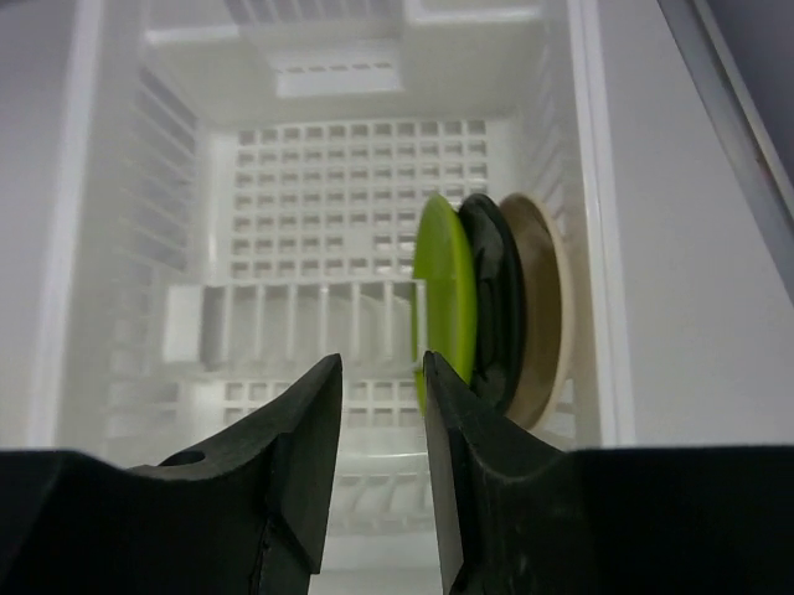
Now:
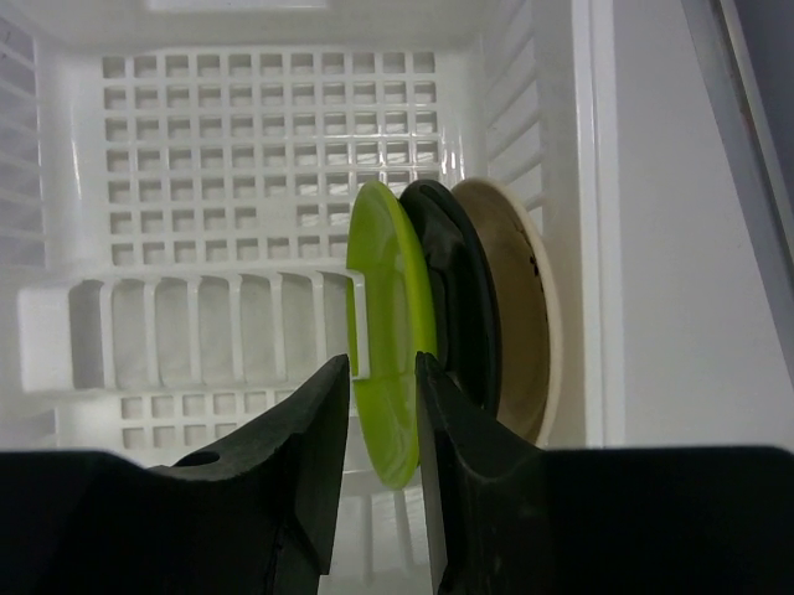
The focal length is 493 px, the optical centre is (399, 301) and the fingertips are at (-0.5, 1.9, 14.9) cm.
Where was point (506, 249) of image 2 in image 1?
[537, 250]
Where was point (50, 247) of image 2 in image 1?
[191, 260]
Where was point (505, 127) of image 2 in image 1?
[536, 168]
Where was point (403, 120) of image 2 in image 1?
[460, 171]
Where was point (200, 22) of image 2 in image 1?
[310, 104]
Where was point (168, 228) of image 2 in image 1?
[275, 251]
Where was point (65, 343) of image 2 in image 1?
[196, 327]
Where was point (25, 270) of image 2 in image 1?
[175, 273]
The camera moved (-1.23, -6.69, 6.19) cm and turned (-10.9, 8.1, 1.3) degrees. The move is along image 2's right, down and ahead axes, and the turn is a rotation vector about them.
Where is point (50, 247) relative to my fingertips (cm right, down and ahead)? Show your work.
Match in image 1: (191, 260)
Lens distortion: small
With the camera's turn undone = (191, 260) rotated by (10.9, -8.1, -1.3) degrees = (91, 162)
Disparity in y = 162 - 247 = -85 px
Pixels from centre = 162 - 301 = -139 px
Depth = (focal length * move down - pixels from centre * move ahead) / disparity = (493 * (-6.69) - (-139) * 6.19) / (-85) = (-3298.17 - (-860.41)) / (-85) = -2437.76 / (-85) = 28.7 cm
Right of the camera: about -20.7 cm
Down from the camera: about -3.2 cm
Offset = (right, down, depth) - fingertips = (-20.7, -3.2, 28.7) - (-0.5, 1.9, 14.9) = (-20.2, -5.1, 13.8) cm
Between the fingers? no
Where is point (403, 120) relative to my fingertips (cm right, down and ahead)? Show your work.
Match in image 1: (460, 171)
Lens distortion: small
With the camera's turn undone = (460, 171) rotated by (10.9, -8.1, -1.3) degrees = (387, 65)
Disparity in y = 65 - 120 = -55 px
Pixels from centre = 65 - 301 = -236 px
Depth = (focal length * move down - pixels from centre * move ahead) / disparity = (493 * (-6.69) - (-236) * 6.19) / (-55) = (-3298.17 - (-1460.84)) / (-55) = -1837.33 / (-55) = 33.4 cm
Right of the camera = (x - centre x) * depth / focal length = (403 - 399) * 33.4 / 493 = 0.3 cm
Down from the camera = (y - centre y) * depth / focal length = (120 - 301) * 33.4 / 493 = -12.3 cm
Offset = (right, down, depth) - fingertips = (0.3, -12.3, 33.4) - (-0.5, 1.9, 14.9) = (0.8, -14.2, 18.5) cm
Between the fingers? no
